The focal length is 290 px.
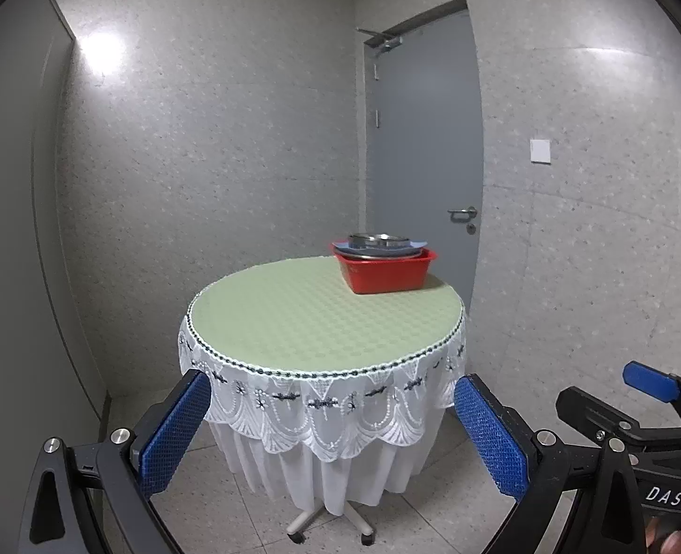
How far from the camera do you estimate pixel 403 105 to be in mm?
1445

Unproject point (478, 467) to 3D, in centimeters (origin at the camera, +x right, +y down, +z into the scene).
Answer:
(65.8, 88.4, 104.1)

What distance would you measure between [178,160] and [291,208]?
2.398 ft

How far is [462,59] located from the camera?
1002 millimetres

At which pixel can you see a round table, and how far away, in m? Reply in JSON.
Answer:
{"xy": [312, 324], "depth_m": 0.504}

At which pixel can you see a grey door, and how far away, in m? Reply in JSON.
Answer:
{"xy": [420, 149], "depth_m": 1.427}

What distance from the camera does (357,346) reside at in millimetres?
430

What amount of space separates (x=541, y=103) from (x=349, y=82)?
1.271 meters

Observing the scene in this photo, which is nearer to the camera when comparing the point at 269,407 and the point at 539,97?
the point at 269,407

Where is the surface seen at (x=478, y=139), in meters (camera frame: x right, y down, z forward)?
(0.612, -0.614, 1.087)

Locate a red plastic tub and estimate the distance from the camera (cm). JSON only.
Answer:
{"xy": [389, 272], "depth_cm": 59.5}

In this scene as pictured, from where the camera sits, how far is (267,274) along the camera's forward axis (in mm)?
776

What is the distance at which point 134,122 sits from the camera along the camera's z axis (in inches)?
42.59

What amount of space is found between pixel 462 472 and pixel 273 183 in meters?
1.805

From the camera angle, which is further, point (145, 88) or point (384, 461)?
point (145, 88)

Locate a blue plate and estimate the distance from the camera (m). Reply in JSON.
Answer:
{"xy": [417, 244], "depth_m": 0.638}

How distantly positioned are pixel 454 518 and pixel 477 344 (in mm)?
808

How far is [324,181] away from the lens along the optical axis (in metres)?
1.746

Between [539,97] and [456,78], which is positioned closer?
[539,97]

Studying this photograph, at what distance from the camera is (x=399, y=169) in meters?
1.595

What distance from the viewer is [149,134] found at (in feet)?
3.770

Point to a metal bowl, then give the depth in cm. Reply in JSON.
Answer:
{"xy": [380, 242], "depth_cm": 64.5}
